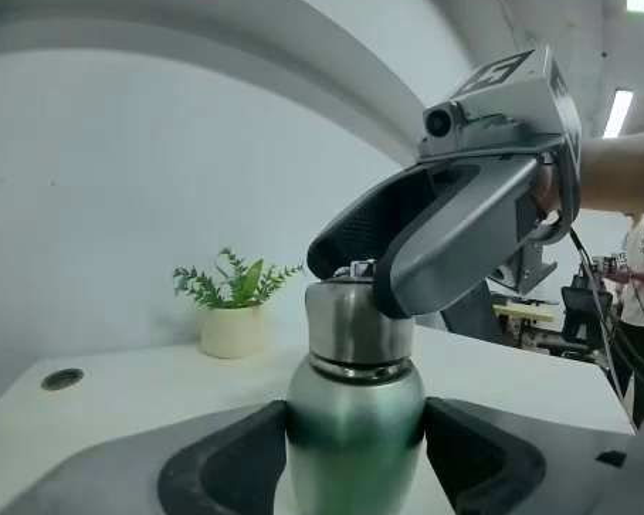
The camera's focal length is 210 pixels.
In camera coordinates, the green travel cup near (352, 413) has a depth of two inches.
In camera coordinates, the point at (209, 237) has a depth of sixteen inches.
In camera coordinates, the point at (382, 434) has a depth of two inches.
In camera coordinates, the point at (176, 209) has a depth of fourteen inches.
